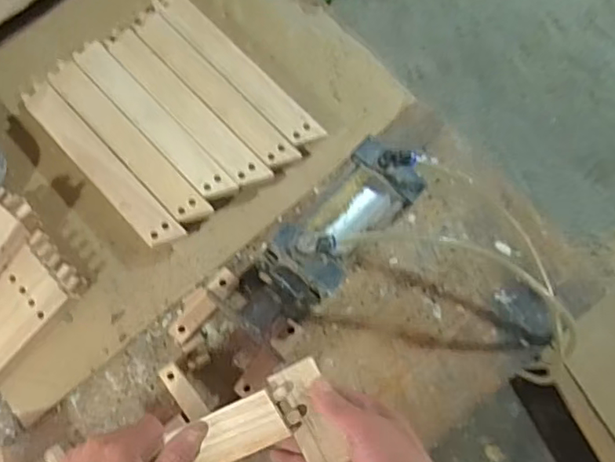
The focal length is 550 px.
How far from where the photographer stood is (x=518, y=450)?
1.397 meters

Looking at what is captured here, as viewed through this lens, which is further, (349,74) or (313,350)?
(349,74)

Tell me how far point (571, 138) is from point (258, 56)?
1.060 metres

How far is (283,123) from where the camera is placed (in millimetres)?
728

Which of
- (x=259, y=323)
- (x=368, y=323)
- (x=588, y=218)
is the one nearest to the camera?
(x=259, y=323)

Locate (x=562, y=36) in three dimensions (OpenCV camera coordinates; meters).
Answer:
(0.654, -0.516, 1.615)

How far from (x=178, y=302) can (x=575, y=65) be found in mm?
1341

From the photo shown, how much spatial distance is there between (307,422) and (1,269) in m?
0.405

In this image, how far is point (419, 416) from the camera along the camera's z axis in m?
0.707

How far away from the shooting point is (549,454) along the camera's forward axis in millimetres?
1375

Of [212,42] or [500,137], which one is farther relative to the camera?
[500,137]

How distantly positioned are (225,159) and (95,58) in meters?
0.234

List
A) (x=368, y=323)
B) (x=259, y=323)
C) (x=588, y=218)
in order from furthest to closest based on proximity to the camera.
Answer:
1. (x=588, y=218)
2. (x=368, y=323)
3. (x=259, y=323)

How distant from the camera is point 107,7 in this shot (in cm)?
76.8

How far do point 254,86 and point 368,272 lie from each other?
0.287m

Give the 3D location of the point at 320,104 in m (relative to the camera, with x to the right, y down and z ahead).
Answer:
(0.013, -0.177, 0.788)

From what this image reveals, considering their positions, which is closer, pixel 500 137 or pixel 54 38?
pixel 54 38

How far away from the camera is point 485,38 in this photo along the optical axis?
160.2 cm

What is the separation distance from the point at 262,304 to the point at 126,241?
0.202 metres

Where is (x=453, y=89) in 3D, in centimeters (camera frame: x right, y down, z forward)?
(36.8, -37.5, 155.5)

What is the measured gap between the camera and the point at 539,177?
1.527m

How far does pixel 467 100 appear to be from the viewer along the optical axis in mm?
1551

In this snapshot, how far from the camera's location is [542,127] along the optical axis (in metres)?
1.563
